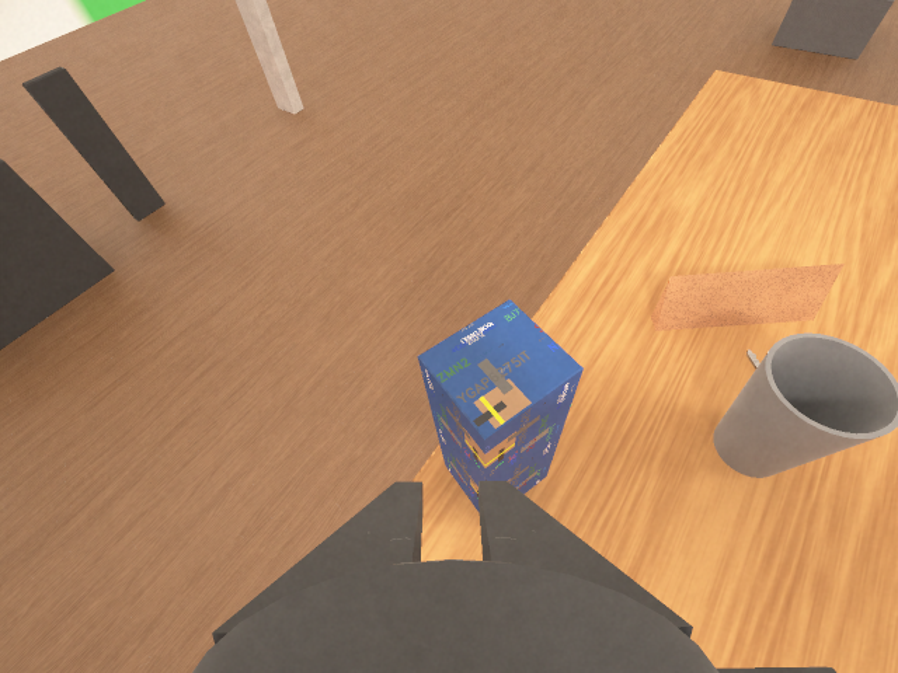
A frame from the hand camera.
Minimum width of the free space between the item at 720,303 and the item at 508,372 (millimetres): 166 mm
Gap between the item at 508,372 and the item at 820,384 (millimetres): 119 mm
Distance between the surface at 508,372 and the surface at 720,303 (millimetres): 274 mm
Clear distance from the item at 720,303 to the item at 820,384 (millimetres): 86 mm
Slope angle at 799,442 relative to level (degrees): 84°
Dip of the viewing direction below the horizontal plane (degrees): 55°
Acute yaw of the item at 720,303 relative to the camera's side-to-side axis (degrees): 2°
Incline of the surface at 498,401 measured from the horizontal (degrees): 0°
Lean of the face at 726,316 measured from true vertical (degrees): 16°
